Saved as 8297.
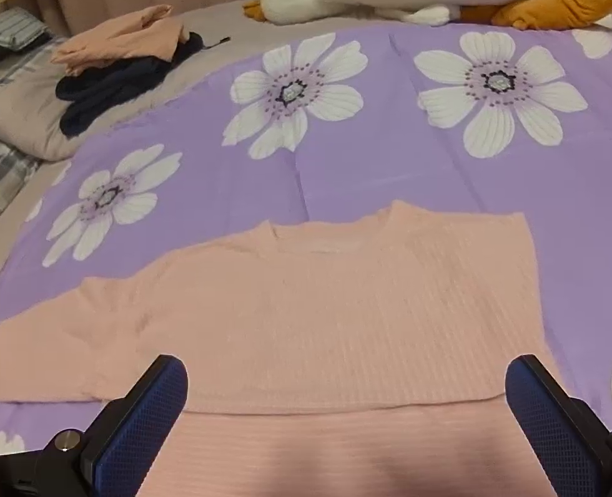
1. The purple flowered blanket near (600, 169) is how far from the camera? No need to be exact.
31 centimetres
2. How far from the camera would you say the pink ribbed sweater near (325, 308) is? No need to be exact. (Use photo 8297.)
29 centimetres
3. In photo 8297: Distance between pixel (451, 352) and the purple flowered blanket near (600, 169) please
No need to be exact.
27 centimetres
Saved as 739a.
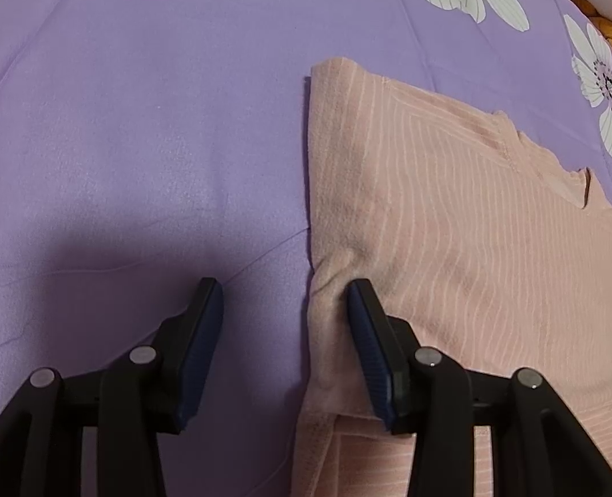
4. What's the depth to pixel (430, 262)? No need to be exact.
13 centimetres
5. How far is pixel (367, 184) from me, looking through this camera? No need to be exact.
13 centimetres
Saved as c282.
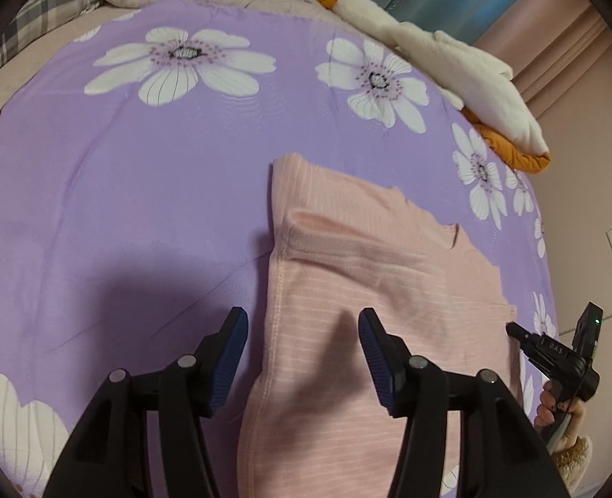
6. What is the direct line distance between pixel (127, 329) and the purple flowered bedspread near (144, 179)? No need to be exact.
10 centimetres
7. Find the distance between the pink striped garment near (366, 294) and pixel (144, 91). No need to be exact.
26 centimetres
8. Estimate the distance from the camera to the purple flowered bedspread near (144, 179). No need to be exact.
14 centimetres
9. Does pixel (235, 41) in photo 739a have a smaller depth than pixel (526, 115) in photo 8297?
Yes
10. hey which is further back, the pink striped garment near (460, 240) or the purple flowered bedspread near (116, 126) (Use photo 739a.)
The pink striped garment
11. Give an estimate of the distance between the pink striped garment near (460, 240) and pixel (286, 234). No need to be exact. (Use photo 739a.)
7 centimetres
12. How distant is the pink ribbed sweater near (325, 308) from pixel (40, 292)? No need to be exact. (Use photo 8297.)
39 centimetres
